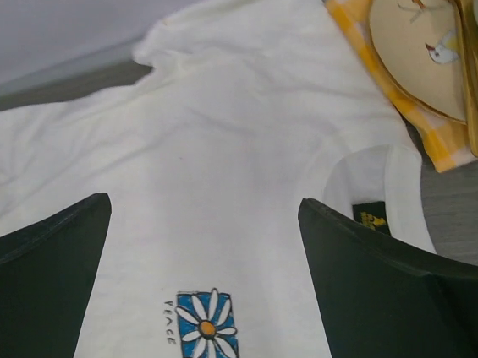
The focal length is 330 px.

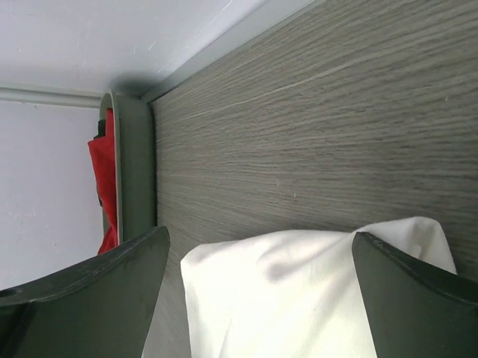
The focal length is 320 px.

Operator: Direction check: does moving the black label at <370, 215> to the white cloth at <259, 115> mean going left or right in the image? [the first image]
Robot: Left
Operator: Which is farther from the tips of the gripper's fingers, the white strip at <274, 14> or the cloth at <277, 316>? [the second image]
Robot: The white strip
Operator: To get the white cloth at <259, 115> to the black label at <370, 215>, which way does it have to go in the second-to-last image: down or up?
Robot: Down
